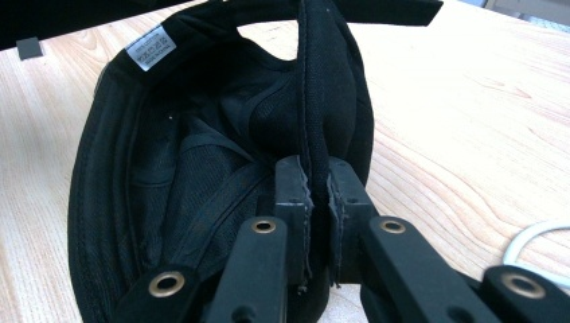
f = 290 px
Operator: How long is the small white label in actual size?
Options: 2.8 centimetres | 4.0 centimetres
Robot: 2.8 centimetres
